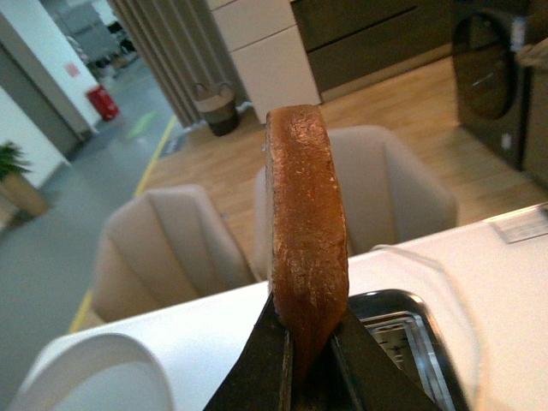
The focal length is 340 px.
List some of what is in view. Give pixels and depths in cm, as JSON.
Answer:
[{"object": "plate", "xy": [86, 377], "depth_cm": 32.8}, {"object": "bread", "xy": [307, 232], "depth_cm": 8.2}, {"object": "toaster", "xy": [402, 343], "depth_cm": 41.8}]

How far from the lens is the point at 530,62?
52.89 inches

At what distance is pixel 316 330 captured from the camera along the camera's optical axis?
0.075 m

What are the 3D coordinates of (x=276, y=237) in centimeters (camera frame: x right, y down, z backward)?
(0.1, 0.7, -8.2)

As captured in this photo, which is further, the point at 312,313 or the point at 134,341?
the point at 134,341

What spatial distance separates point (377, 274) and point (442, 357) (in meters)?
0.339

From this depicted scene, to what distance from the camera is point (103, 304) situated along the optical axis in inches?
36.49

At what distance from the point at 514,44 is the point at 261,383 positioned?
1.879m

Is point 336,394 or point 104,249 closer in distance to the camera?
point 336,394

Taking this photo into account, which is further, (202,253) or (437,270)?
(202,253)

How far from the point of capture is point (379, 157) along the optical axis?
821 millimetres

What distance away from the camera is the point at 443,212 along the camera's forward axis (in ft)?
2.506

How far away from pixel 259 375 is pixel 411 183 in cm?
80.3

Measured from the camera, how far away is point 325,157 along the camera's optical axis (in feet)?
0.320

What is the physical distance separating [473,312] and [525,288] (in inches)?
3.80

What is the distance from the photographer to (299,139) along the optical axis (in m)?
0.104

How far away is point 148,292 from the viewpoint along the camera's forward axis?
1026mm

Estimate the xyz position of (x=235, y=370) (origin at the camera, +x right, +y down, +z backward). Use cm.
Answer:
(-0.7, 3.1, -6.4)
